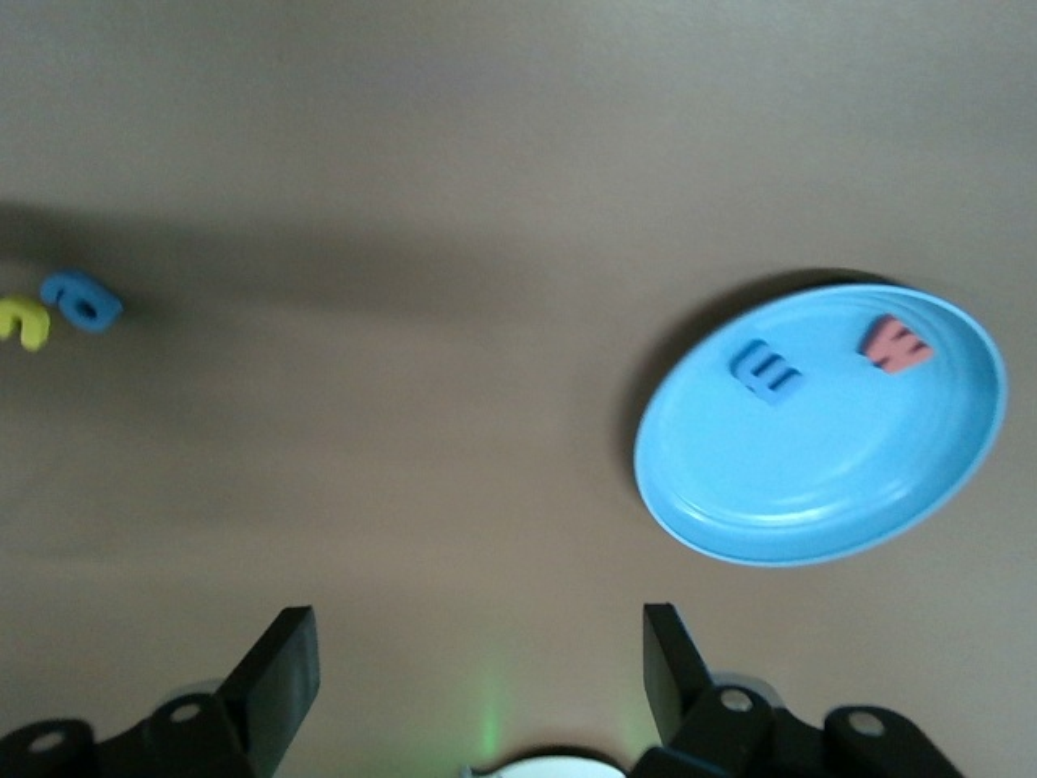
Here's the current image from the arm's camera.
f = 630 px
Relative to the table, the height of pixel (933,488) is 2.0 centimetres.
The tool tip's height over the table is 19.3 centimetres.
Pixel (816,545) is 2.0 centimetres above the table.
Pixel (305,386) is 0.0 centimetres above the table.
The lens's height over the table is 29.4 centimetres.
